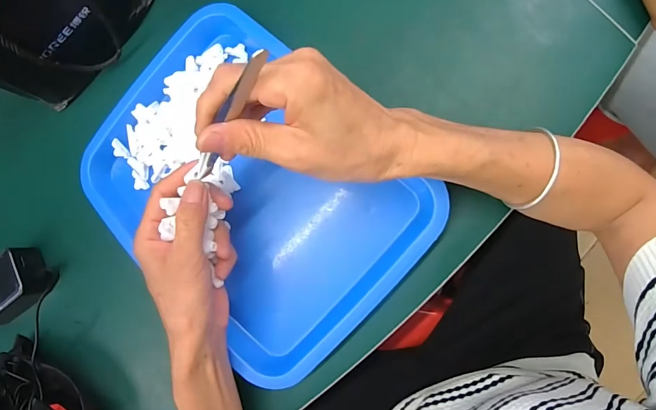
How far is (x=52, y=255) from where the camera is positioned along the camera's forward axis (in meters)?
0.400

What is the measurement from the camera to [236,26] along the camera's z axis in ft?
1.132

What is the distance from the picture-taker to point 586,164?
0.262m

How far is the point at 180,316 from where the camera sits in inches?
10.68

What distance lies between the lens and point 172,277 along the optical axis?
27.3cm

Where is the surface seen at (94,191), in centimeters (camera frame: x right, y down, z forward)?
(-22.2, -0.6, 35.9)

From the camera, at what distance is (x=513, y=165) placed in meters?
0.256

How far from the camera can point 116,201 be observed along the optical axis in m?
0.360

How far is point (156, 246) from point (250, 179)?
0.107 meters

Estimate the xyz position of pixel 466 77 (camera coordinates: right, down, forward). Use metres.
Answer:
(0.118, -0.106, 0.333)

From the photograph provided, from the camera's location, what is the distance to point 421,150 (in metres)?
0.245

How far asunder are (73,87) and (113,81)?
0.048 meters

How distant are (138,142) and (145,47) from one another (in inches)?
4.32

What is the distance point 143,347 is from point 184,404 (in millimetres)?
119

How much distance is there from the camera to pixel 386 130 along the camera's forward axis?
0.778ft

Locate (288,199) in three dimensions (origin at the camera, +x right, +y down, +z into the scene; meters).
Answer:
(-0.032, -0.004, 0.348)

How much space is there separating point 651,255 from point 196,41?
411 mm
